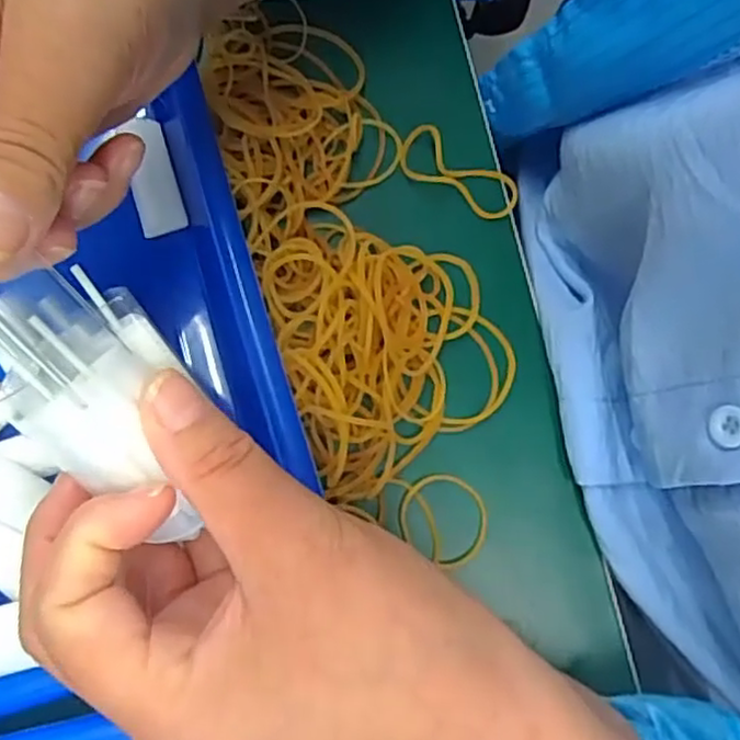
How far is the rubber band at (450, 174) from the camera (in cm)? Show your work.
Edge pixels: (403, 141), (511, 214)
Actual size ≈ 5.3 cm
Size in the image = √((511 - 403)² + (214 - 141)²) = 130 px
Focal length ≈ 740 px
Depth = focal length × actual size / size in the image = 740 × 5.3 / 130 = 30.2 cm
